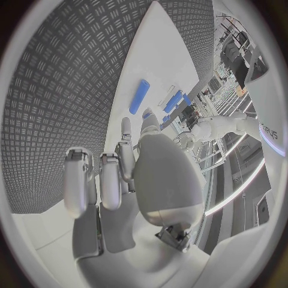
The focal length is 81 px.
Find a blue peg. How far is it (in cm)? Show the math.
Location: (139, 96)
Edge pixels: (130, 112), (146, 81)
Size in pixels = √((146 - 130)² + (112 - 81)²) = 35 px
Physical size ≈ 4.8 cm
Depth = focal length · physical size / size in pixels = 81 · 4.8 / 35 = 11.1 cm
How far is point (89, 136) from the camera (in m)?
0.128
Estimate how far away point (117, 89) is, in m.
0.094
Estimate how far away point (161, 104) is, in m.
0.202
